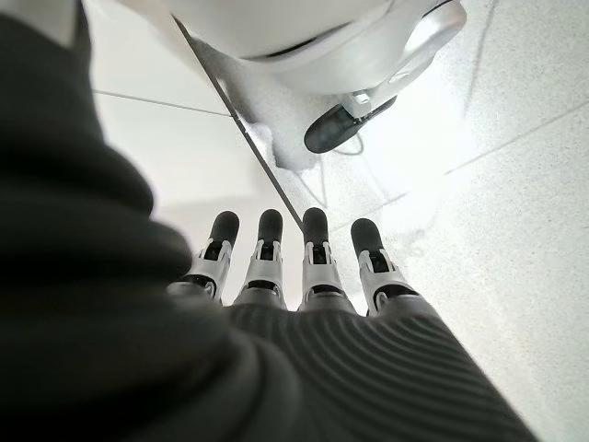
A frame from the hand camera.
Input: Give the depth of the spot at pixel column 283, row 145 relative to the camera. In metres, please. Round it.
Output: 0.59 m
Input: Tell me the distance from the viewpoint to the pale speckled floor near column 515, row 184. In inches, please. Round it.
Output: 18 in
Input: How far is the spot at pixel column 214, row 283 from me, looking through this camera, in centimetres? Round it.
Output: 10 cm
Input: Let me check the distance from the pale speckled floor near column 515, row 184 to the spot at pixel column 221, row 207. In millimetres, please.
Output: 493 mm
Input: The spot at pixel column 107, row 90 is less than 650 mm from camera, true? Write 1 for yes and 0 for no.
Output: 1
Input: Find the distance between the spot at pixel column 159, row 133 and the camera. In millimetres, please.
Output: 317 mm
